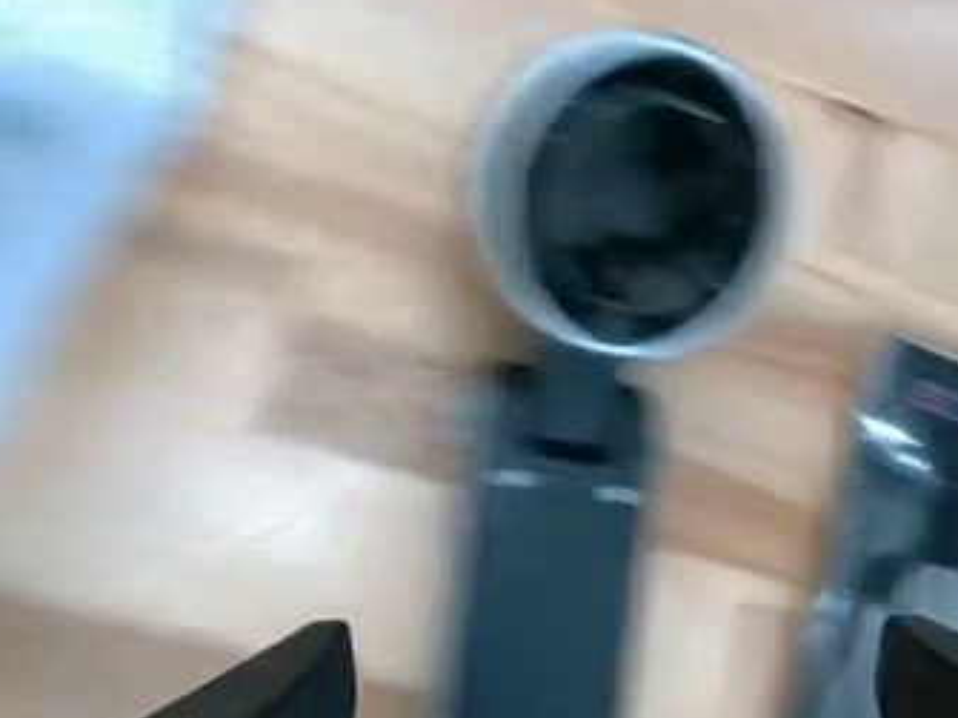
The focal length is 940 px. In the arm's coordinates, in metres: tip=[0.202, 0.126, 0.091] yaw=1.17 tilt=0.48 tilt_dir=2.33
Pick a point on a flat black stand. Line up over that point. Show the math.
Flat black stand: pixel (544, 673)
Going straight down, the gripper lands at: (505, 624)
Error right in the image ≈ 0.007 m
Error up in the image ≈ -0.010 m
Image right, in the arm's axes = (cos(yaw), sin(yaw)) = (cos(1.17), sin(1.17)) = (0.390, 0.921)
Image up, in the arm's axes = (-sin(yaw), cos(yaw)) = (-0.921, 0.390)
Move = error right × image right + error up × image up = 0.007 × (0.390, 0.921) + (-0.010) × (-0.921, 0.390) = (0.012, 0.003) m
Target = tip + move = (0.202, 0.126) + (0.012, 0.003) = (0.214, 0.129) m
Distance to move = √(0.012² + 0.003²) = 0.012 m
Lined up before moving (within 0.02 m)? 0.012 < 0.02, so yes
